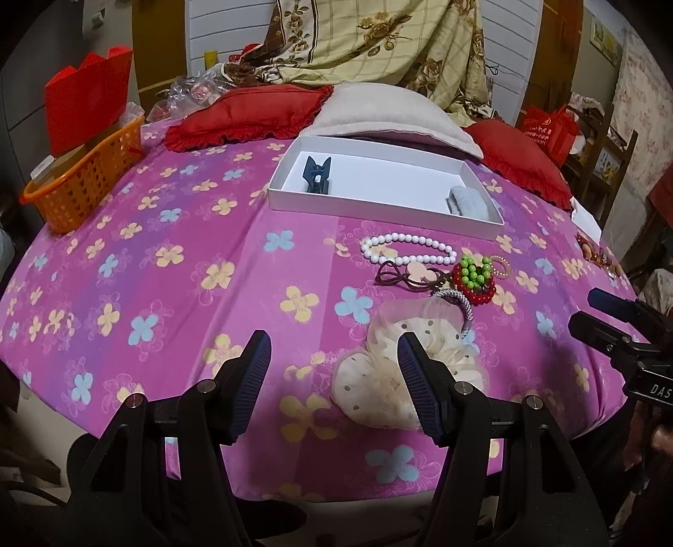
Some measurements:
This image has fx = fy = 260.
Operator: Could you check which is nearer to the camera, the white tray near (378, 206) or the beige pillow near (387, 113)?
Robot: The white tray
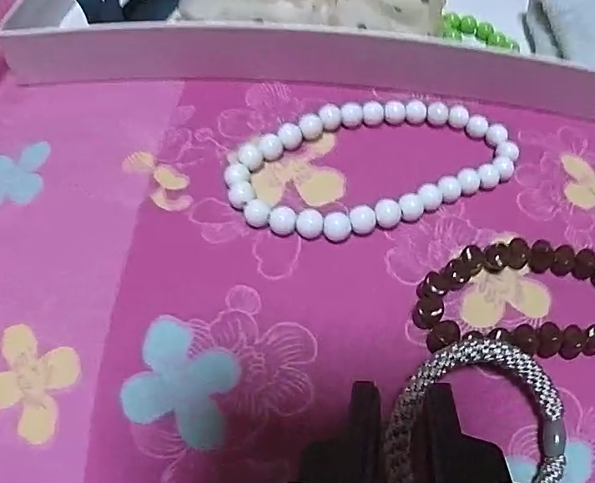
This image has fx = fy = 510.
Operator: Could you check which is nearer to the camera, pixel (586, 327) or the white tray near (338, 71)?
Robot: Pixel (586, 327)
